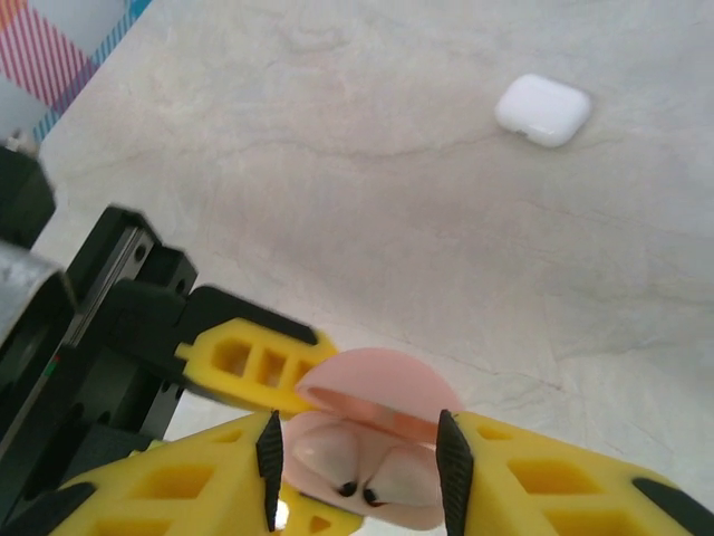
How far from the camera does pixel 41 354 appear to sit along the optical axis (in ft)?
0.339

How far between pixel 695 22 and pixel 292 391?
1.249ft

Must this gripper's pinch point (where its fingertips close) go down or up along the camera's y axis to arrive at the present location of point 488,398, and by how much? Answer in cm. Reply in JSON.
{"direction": "down", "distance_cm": 4.5}

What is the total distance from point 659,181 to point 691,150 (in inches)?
1.12

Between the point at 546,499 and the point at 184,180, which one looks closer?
the point at 546,499

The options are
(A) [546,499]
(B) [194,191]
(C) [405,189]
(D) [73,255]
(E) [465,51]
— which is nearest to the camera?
(A) [546,499]

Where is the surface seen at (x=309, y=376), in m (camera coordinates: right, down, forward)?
(-0.011, 0.028, 0.115)

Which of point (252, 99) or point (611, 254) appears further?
point (252, 99)

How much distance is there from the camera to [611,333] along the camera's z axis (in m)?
0.261

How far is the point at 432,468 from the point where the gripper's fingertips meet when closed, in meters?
0.030

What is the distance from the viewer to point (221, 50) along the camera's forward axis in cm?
48.1

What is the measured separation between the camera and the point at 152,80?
506mm

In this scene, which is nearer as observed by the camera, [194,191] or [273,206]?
[273,206]

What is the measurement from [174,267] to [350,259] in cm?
19.9

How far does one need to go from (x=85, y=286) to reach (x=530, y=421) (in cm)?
24.3

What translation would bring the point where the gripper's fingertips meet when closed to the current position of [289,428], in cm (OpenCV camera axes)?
(-1.8, 0.8, 2.5)

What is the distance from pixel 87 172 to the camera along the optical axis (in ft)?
1.601

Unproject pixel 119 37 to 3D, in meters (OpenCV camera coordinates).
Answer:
(-0.328, -0.328, 0.614)

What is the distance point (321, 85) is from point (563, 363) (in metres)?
0.314

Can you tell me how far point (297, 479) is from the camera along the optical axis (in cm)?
11.3

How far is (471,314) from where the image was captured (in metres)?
0.293

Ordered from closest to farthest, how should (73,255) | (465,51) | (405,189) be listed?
(405,189) < (465,51) < (73,255)

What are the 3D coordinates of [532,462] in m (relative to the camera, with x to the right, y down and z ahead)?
(0.029, 0.031, 0.069)

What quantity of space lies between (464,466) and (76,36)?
0.716m

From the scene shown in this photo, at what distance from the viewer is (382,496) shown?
109mm

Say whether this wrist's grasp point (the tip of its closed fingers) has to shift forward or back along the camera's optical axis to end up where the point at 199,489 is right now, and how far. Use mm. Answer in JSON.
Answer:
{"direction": "back", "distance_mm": 21}

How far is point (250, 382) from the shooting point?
0.398 feet
